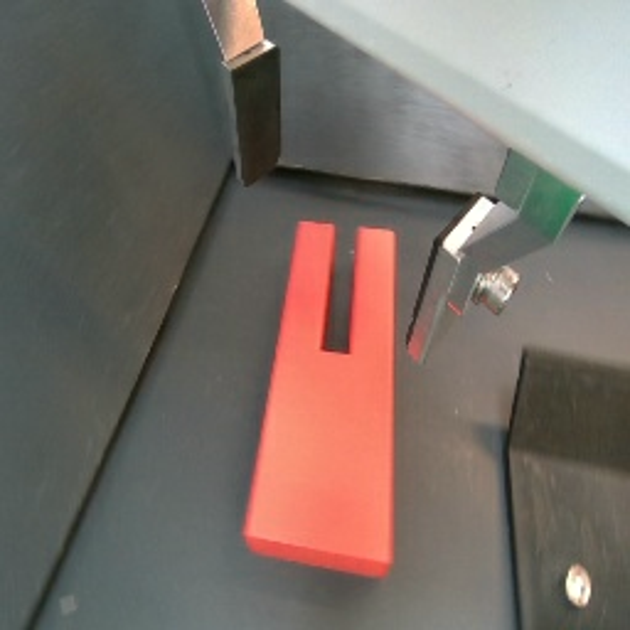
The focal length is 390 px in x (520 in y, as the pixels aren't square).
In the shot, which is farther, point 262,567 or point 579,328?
point 579,328

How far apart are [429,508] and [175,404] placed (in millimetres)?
144

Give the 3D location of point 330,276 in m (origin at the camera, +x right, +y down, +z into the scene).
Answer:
(0.015, -0.019, 0.247)

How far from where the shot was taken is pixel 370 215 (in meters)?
0.291

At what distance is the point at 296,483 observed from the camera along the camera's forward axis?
0.175m

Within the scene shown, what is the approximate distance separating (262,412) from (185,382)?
0.160 feet

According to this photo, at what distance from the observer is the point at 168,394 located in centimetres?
22.4

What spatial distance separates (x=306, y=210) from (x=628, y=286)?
0.731ft

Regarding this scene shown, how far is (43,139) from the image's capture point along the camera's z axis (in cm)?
20.9

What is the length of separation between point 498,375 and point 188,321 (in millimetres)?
192

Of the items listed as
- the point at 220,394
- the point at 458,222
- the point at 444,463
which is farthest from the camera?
the point at 220,394

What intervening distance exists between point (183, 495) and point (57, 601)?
0.063 m

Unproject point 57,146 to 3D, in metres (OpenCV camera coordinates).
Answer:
(-0.140, -0.072, 0.214)

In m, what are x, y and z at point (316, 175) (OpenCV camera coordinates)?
(0.007, -0.084, 0.307)

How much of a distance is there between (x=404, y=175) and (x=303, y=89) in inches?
3.64

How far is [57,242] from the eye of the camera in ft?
0.669

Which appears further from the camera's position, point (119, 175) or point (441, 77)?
point (119, 175)

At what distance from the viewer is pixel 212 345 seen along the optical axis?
24.0cm

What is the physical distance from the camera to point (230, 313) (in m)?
0.251

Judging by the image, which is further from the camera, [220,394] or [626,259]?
[626,259]

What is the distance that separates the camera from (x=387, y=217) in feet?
0.949

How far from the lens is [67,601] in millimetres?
176

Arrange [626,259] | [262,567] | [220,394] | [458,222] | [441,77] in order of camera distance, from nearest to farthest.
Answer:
[441,77] < [458,222] < [262,567] < [220,394] < [626,259]
